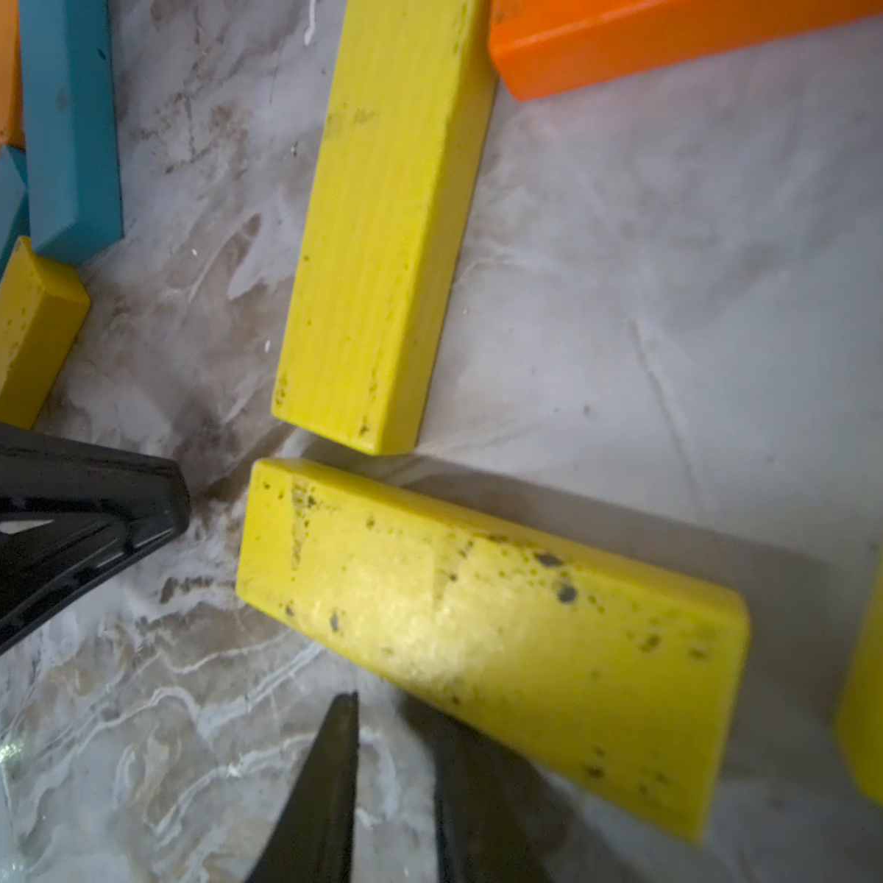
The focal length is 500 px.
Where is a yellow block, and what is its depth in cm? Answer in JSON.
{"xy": [582, 651], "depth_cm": 6.8}
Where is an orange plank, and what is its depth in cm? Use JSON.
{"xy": [563, 44], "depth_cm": 7.5}
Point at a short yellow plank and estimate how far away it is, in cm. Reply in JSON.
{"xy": [43, 302], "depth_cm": 15.8}
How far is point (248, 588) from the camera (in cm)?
10.5
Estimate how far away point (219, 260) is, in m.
0.134
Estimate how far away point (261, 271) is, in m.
0.125
